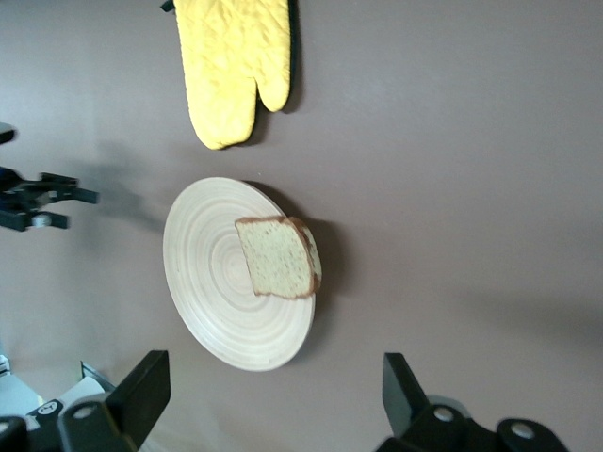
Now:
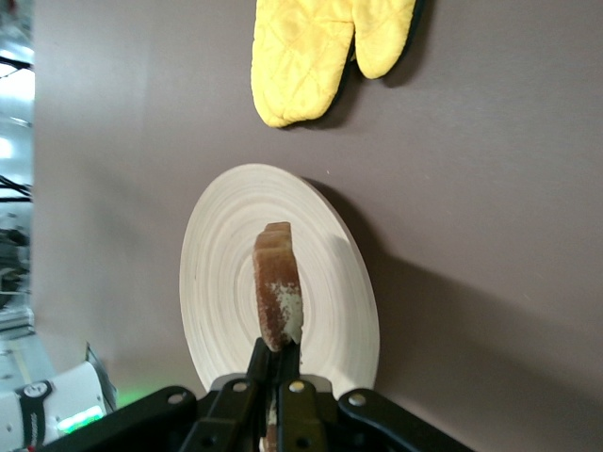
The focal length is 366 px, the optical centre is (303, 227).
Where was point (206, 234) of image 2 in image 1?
[180, 236]
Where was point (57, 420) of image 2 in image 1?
hidden
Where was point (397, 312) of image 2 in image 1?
[321, 253]
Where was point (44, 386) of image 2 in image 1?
[55, 404]
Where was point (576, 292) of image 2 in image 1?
[406, 214]
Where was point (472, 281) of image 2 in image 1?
[357, 222]
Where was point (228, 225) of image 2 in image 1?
[196, 225]
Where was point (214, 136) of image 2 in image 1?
[168, 162]
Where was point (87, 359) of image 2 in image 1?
[83, 376]
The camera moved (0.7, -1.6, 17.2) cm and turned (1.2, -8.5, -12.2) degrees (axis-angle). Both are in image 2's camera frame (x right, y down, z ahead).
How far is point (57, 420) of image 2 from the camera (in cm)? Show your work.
Same point in image 1: hidden, so can't triangulate
Depth ≈ 71.5 cm
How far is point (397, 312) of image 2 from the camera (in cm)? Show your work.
Same point in image 1: (321, 253)
Lens distortion: small
Corrected for the turn = (321, 253) rotated by (-1.2, 8.5, 12.2) degrees = (369, 270)
Disparity in y = 270 - 312 = -42 px
Pixels from centre = 270 - 227 = 43 px
Depth = (focal length * move down - pixels from centre * move ahead) / disparity = (366 * (-1.6) - 43 * 17.2) / (-42) = (-585.6 - 739.6) / (-42) = -1325.2 / (-42) = 31.6 cm
